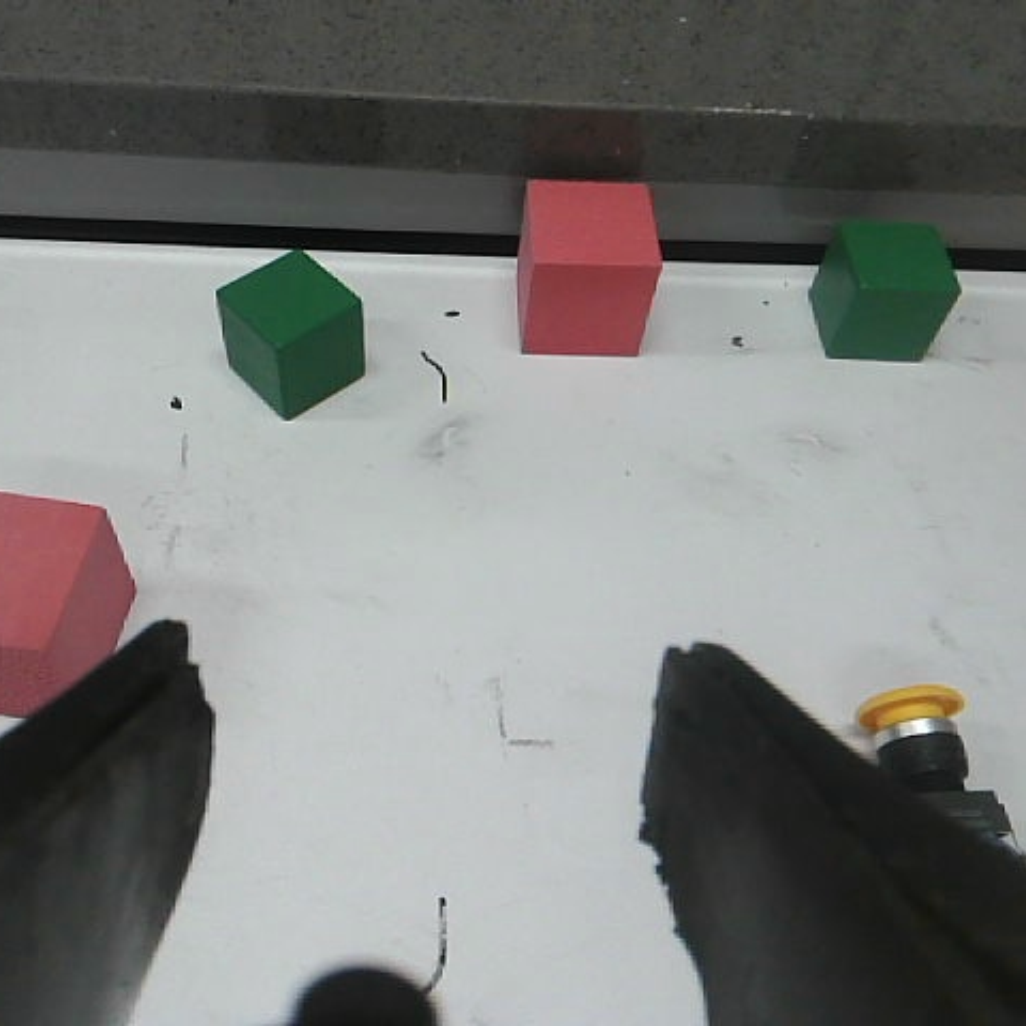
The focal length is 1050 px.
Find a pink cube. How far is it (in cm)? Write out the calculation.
Pixel: (588, 266)
Edges: (587, 352), (591, 181)
Span in pixels = √((591 − 587)² + (352 − 181)²) = 171 px
Actual span ≈ 8.1 cm
Depth = focal length × actual span ÷ span in pixels = 1050 × 8.1 ÷ 171 = 49.7 cm
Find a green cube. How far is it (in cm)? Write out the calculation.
Pixel: (289, 319)
Edges: (259, 267), (329, 394)
Span in pixels = √((329 − 259)² + (394 − 267)²) = 145 px
Actual span ≈ 6.5 cm
Depth = focal length × actual span ÷ span in pixels = 1050 × 6.5 ÷ 145 = 47.1 cm
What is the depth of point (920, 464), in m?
0.49
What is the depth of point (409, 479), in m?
0.47
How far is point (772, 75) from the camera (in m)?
0.51
